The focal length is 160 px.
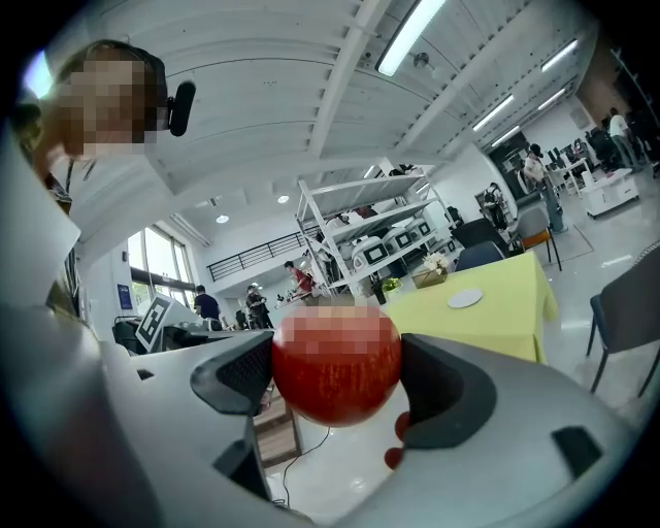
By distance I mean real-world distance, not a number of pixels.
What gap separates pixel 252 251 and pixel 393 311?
23.327 ft

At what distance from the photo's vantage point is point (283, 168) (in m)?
1.86

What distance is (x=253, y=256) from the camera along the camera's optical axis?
6674 mm

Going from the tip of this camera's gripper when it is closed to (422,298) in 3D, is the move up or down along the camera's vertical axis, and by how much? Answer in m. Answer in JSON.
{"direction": "down", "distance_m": 0.174}

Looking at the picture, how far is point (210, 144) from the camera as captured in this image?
1.24 m

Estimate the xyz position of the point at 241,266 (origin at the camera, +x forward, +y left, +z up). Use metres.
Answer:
(6.458, 4.212, -0.308)

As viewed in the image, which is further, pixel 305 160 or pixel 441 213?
pixel 441 213

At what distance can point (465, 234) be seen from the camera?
126.2 centimetres

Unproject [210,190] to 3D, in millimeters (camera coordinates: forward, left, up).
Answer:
(1546, 1543, 870)

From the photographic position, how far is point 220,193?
1.62 meters

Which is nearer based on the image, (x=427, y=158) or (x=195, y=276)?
(x=427, y=158)

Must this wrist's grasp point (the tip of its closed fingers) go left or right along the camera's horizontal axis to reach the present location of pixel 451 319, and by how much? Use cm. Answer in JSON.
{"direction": "right", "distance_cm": 45.4}

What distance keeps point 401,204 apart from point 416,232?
1.07 metres

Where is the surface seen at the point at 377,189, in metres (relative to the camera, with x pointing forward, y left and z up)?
(1.908, -0.573, 0.932)

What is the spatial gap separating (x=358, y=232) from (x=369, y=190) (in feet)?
1.83

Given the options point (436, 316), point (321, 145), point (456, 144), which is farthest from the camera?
point (456, 144)

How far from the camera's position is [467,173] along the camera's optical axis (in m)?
3.79

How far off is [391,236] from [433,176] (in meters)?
5.38

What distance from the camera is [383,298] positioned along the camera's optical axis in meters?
1.38

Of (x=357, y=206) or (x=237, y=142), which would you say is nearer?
(x=237, y=142)

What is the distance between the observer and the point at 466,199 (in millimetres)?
4244

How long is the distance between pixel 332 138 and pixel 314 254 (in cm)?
182.6

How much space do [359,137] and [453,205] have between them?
4757 millimetres

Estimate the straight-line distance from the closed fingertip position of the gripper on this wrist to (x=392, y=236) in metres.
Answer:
1.69

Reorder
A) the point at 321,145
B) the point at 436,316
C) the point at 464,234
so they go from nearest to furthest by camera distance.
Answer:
1. the point at 436,316
2. the point at 464,234
3. the point at 321,145

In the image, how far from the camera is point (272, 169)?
182.1cm

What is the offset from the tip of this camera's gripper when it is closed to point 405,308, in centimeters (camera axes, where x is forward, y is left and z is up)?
(71.5, -41.4, -22.7)
